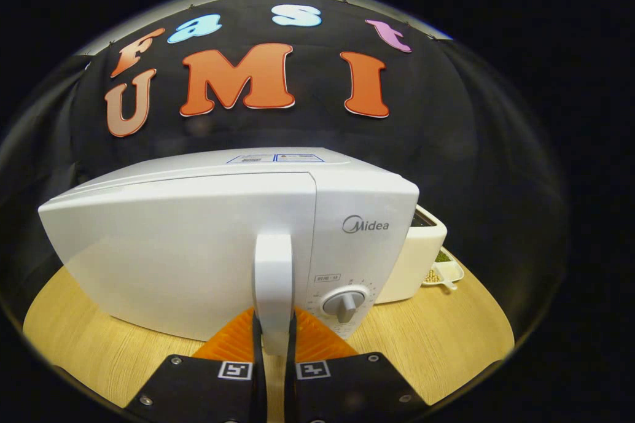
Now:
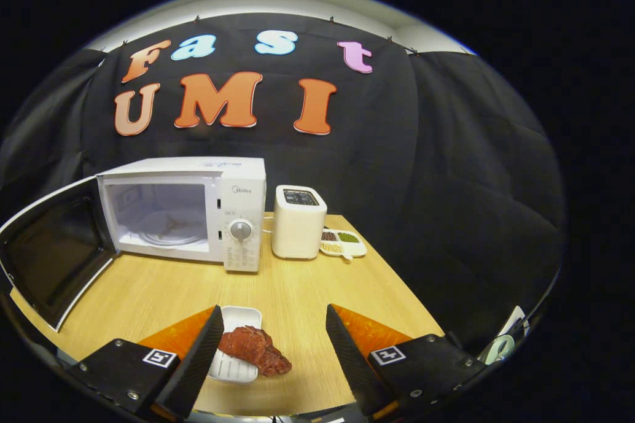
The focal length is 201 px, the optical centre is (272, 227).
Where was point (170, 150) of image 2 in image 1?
[173, 148]
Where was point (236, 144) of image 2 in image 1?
[267, 133]
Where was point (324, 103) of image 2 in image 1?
[376, 80]
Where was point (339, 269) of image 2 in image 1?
[442, 304]
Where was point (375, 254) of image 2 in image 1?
[469, 274]
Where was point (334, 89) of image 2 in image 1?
[382, 65]
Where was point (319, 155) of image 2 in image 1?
[379, 143]
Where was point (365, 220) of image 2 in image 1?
hidden
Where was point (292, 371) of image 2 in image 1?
out of view
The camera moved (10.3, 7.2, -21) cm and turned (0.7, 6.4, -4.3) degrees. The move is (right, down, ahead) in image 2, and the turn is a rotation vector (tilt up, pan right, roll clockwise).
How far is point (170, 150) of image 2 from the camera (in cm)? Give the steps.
Match in image 1: (173, 148)
Lens distortion: too large to triangulate
Depth by eye ≈ 71.0 cm
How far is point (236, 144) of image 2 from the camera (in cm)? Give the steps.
Match in image 1: (267, 133)
Lens distortion: too large to triangulate
Depth by eye ≈ 71.8 cm
